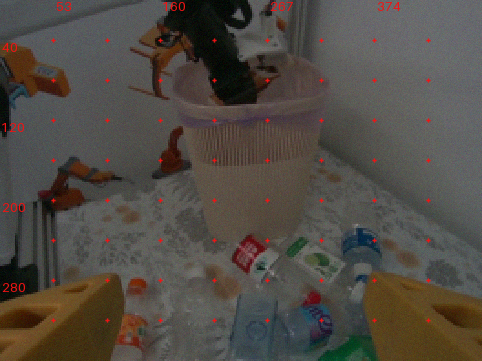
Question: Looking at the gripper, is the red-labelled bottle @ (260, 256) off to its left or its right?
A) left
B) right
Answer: B

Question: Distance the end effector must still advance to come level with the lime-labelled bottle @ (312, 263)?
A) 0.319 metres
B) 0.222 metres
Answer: A

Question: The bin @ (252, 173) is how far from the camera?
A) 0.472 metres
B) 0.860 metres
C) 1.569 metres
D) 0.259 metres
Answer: A

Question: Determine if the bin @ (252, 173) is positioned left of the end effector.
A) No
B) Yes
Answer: A

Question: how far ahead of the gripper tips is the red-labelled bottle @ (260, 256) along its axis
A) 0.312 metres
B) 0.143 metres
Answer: A

